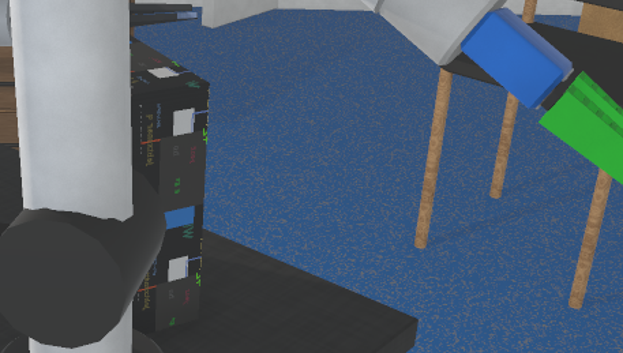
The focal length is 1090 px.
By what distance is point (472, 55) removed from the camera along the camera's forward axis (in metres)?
0.63

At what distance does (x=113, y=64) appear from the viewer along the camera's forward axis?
63.5 cm

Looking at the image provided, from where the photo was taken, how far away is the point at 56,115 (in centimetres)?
63.2

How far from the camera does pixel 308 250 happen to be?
2.49 m

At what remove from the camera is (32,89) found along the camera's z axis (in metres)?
0.63

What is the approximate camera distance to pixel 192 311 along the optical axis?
2.838ft

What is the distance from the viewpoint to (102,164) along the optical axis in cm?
65.2
